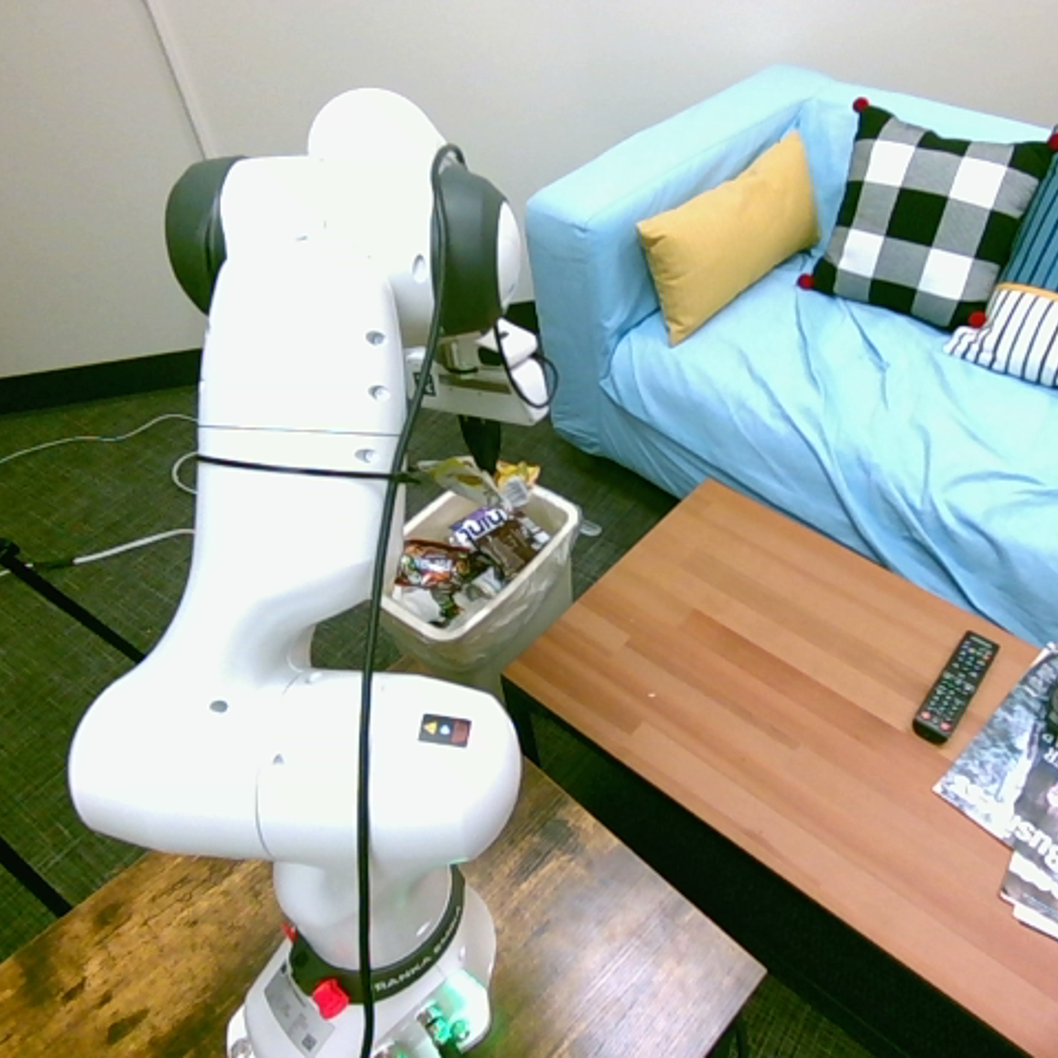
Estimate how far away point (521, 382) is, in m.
1.03
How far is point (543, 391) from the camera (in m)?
1.07
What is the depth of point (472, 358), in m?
1.03
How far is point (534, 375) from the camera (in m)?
1.05
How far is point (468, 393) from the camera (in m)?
1.09
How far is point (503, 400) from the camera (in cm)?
106.6
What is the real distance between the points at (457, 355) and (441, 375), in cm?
7.3
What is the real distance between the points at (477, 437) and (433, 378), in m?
0.09
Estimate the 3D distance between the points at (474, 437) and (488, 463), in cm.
3.9
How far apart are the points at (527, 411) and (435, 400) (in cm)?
14.7
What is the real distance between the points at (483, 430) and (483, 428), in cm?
0.3
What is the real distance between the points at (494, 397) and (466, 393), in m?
0.04
